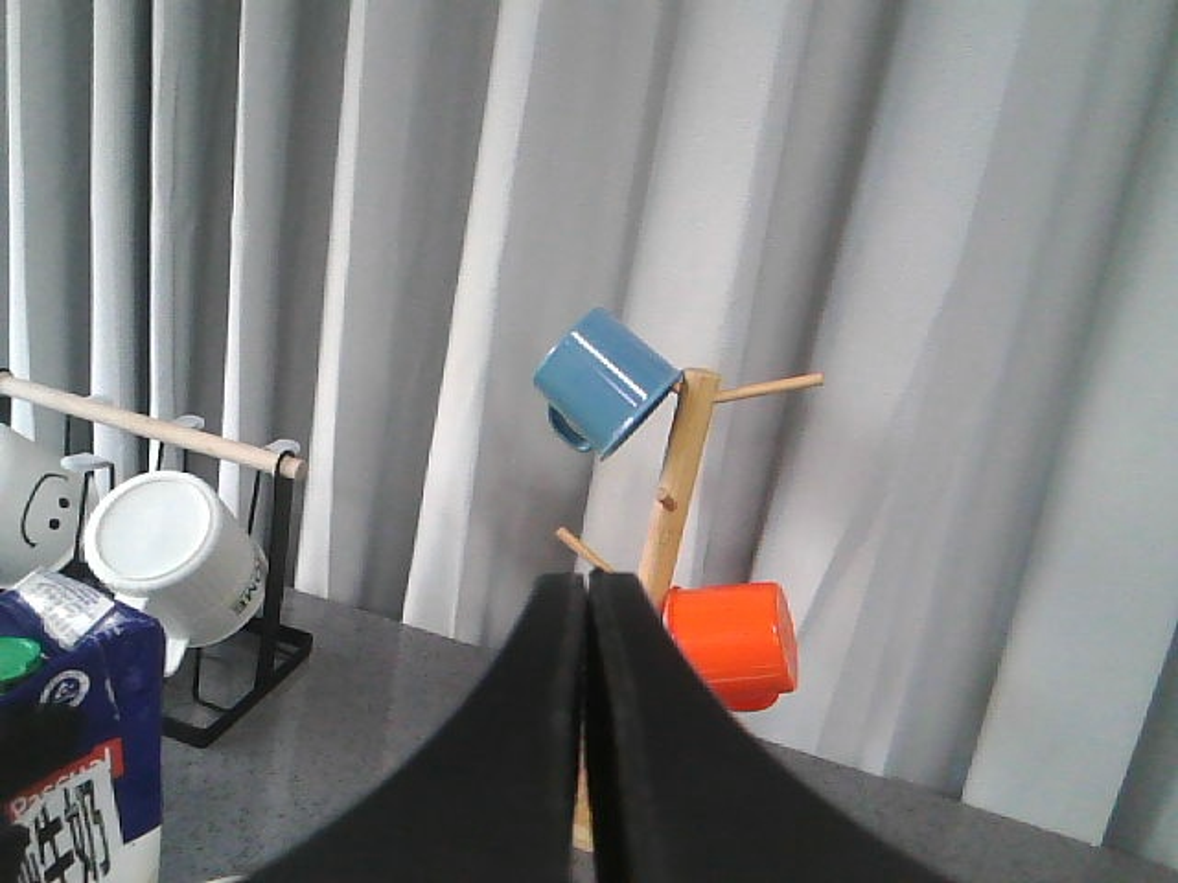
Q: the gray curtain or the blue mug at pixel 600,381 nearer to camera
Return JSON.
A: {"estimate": "blue mug"}
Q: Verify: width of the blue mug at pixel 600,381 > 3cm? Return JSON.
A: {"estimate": true}
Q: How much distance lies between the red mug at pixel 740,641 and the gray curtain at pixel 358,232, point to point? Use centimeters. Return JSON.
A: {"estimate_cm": 40.2}
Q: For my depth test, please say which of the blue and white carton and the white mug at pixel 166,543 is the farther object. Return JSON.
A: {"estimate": "white mug"}
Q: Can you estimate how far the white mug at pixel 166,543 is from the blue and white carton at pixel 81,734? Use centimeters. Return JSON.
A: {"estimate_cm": 20.5}
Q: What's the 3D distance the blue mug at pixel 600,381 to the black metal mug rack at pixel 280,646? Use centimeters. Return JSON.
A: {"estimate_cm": 34.1}
